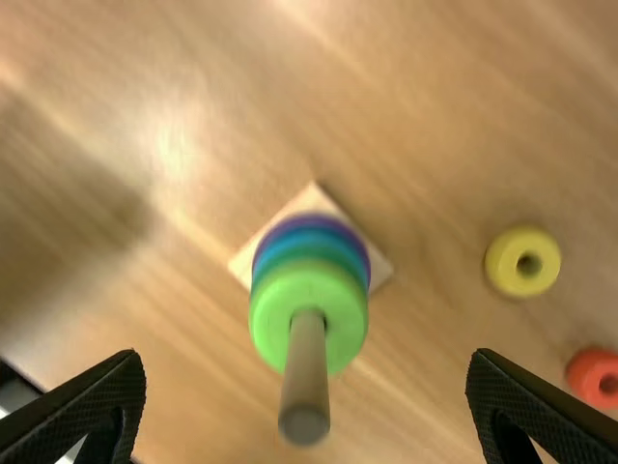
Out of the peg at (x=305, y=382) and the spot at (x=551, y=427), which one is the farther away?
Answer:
The peg at (x=305, y=382)
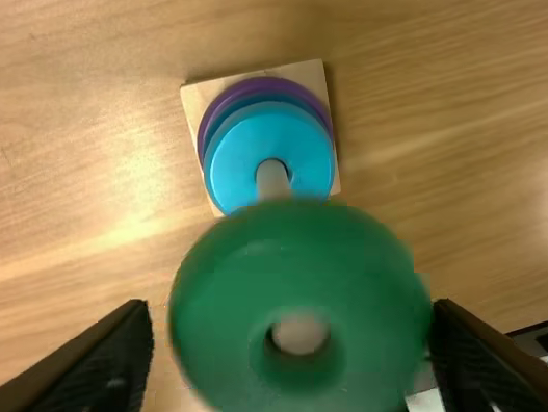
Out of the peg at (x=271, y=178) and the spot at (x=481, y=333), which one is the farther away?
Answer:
The peg at (x=271, y=178)
